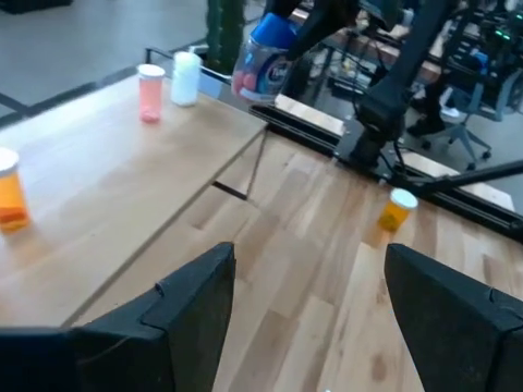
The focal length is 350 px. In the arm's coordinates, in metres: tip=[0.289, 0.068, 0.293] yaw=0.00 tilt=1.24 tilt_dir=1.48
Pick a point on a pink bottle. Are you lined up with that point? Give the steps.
Pink bottle: at (150, 74)
Spot straight below the gripper: below the picture
Error right in the picture ≈ -0.139 m
Error up in the picture ≈ 0.314 m
Picture right, in the arm's axes = (cos(yaw), sin(yaw)) = (cos(0.00), sin(0.00)) = (1.000, 0.000)
Picture up, in the arm's axes = (-sin(yaw), cos(yaw)) = (0.000, 1.000)
Move = error right × picture right + error up × picture up = -0.139 × (1.000, 0.000) + 0.314 × (0.000, 1.000) = (-0.139, 0.314) m
Target = tip + move = (0.289, 0.068) + (-0.139, 0.314) = (0.150, 0.382) m
Distance to move = √((-0.139)² + 0.314²) = 0.343 m
Lined up (within 0.02 m)? 0.343 ≥ 0.02, so no
